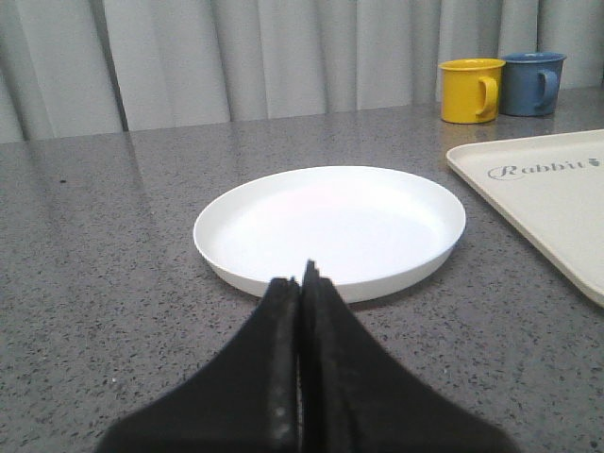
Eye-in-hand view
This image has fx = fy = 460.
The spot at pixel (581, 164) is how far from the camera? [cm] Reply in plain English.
The spot at pixel (581, 164) appears at a camera distance of 41.4 centimeters.
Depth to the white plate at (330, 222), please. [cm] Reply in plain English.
The scene depth at the white plate at (330, 222) is 35.9 centimeters.
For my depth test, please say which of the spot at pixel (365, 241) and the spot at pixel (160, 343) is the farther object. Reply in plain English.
Given the spot at pixel (365, 241) and the spot at pixel (160, 343), the farther one from the lens is the spot at pixel (365, 241).
